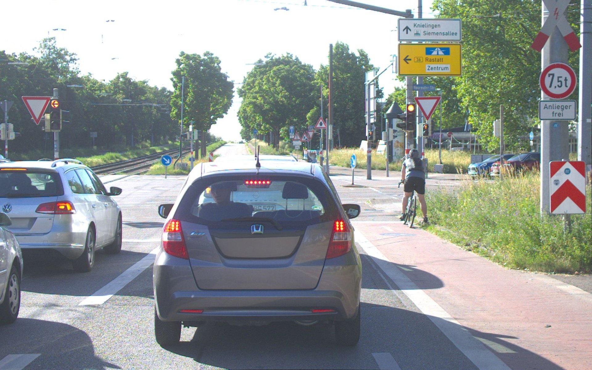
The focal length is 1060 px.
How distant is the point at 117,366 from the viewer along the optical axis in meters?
7.82

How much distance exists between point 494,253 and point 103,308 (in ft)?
26.9

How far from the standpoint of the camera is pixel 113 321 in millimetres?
9839

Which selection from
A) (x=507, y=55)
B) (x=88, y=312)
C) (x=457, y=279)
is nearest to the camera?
(x=88, y=312)

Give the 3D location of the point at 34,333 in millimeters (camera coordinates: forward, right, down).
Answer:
(9280, -2280, 1328)

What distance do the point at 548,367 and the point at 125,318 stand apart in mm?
4082

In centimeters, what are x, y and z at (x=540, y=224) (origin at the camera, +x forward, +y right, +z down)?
(1550, 361, 63)

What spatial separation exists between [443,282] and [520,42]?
68.9 m

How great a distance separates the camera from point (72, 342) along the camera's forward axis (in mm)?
8738

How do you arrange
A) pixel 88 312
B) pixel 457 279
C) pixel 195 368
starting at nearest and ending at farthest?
1. pixel 195 368
2. pixel 88 312
3. pixel 457 279

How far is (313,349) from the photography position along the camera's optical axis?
28.1 ft

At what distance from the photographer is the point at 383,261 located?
621 inches

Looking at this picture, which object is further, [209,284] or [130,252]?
[130,252]

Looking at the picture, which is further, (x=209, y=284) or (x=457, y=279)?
(x=457, y=279)

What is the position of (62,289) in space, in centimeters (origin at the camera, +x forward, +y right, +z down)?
(1224, -268, 125)

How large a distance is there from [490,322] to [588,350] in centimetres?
154

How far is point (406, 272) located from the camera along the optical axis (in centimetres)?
1452

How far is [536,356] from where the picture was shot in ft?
27.5

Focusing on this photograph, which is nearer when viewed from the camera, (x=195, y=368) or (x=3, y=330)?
(x=195, y=368)

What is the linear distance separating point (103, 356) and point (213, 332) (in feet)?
2.95

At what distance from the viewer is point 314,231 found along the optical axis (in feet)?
26.5

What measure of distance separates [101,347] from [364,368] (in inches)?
85.9

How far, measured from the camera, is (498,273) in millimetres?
14483
